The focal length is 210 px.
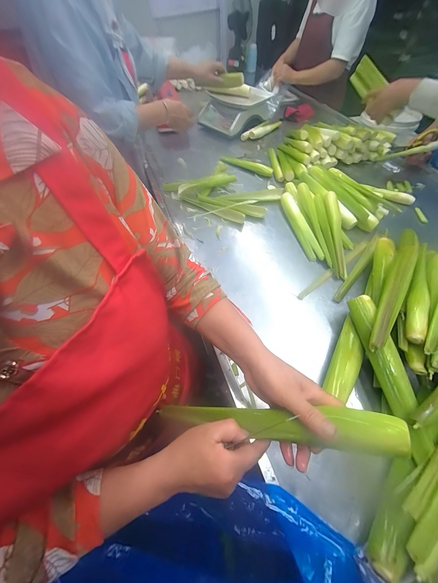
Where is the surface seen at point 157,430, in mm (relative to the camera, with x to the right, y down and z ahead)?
(-95, 216, 329)

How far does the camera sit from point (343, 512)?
334 mm

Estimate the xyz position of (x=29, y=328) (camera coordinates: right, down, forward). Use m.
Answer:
(-0.136, 0.027, 0.152)

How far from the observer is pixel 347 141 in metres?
0.830

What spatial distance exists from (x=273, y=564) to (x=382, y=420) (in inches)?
10.62

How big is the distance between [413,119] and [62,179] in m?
1.484

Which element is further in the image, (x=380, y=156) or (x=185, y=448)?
(x=380, y=156)

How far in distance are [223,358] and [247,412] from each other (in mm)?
168

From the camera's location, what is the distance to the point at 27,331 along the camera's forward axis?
0.497ft

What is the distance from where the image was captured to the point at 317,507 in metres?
0.343

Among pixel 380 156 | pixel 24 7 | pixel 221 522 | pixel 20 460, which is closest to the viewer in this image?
pixel 20 460

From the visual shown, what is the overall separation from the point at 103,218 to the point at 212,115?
3.923 ft

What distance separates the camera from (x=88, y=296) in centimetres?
17.8

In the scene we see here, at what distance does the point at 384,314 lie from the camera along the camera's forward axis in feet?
1.386

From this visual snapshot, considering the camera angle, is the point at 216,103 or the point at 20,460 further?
the point at 216,103

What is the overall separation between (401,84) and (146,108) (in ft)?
2.643

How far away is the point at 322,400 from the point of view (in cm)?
25.1

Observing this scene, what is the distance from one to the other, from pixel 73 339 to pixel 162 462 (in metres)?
0.188

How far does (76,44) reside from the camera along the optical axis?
1.551 feet

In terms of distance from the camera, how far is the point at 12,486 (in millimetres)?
155

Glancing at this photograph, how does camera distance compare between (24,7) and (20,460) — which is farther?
(24,7)

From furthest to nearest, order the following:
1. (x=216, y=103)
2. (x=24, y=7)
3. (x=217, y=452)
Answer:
(x=216, y=103)
(x=24, y=7)
(x=217, y=452)

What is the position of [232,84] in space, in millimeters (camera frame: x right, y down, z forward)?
(55, -831, 853)
